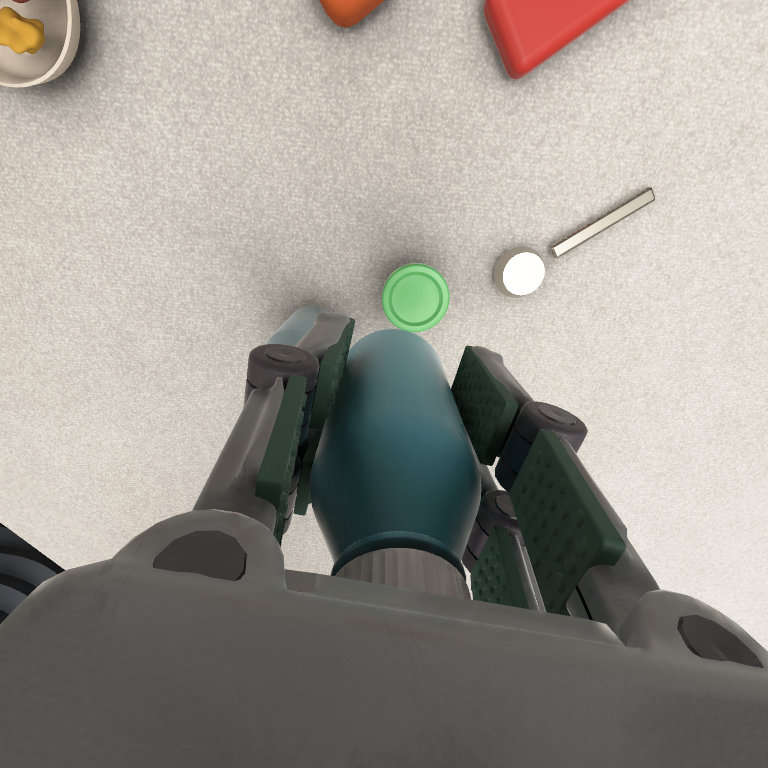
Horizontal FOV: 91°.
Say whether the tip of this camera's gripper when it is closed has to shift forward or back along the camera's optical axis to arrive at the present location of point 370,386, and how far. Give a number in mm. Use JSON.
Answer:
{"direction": "back", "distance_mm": 25}

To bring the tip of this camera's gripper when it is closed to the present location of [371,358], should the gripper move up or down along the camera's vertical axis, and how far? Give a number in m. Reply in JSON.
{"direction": "up", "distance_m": 0.019}

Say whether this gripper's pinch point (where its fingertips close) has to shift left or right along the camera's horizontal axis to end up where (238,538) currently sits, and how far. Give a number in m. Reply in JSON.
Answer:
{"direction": "left", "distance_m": 0.019}

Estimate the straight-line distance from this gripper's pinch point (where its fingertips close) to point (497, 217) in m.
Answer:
0.229

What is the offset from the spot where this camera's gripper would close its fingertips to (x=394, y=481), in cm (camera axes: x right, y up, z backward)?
(-0.2, -0.9, 5.3)

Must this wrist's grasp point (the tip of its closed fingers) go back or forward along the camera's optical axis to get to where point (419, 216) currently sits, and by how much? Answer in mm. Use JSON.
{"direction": "forward", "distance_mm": 162}

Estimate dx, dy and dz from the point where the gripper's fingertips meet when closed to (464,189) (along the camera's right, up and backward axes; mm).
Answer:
(57, 157, -154)

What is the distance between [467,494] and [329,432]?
0.036m

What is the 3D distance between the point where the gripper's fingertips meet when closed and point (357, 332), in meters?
0.210

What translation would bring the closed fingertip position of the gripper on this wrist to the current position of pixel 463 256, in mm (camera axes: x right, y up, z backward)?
(60, 113, -174)

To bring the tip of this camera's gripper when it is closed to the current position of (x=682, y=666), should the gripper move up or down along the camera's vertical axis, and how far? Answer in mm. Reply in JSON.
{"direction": "down", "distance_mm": 17}

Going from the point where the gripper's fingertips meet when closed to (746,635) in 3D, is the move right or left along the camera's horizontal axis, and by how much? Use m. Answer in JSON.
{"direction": "right", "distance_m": 0.039}

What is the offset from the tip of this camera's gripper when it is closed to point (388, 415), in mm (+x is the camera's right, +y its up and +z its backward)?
(-3, 3, 41)

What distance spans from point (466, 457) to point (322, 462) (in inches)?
1.32

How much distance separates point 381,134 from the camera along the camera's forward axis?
26.9cm

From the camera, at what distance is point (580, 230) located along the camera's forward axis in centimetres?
28.7

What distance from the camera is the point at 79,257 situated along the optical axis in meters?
0.306

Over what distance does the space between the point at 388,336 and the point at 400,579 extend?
0.098 m

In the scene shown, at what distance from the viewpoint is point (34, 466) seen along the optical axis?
0.394m

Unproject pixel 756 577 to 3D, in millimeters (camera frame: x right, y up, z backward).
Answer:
(444, -230, -447)
